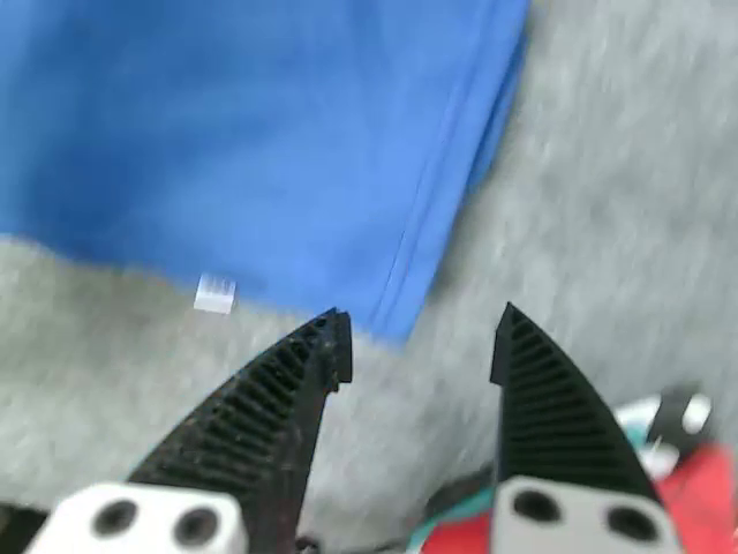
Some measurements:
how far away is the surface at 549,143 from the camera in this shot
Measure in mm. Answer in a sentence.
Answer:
The range from the camera to the surface at 549,143 is 213mm.
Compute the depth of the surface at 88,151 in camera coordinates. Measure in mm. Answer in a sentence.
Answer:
Judging by eye, the surface at 88,151 is 222mm from the camera.
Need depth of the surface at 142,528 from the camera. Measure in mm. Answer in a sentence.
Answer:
From the viewpoint of this photo, the surface at 142,528 is 71mm away.
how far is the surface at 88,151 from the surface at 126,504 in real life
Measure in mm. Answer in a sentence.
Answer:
The distance from the surface at 126,504 to the surface at 88,151 is 187mm.
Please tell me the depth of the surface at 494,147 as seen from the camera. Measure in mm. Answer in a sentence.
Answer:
Seen from the camera, the surface at 494,147 lies at a depth of 210mm.
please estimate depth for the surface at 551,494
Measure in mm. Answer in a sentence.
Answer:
The distance from the camera to the surface at 551,494 comes out to 75mm.
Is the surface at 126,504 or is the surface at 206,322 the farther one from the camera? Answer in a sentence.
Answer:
Checking the surface at 126,504 against the surface at 206,322, the farther from the camera turns out to be the surface at 206,322.
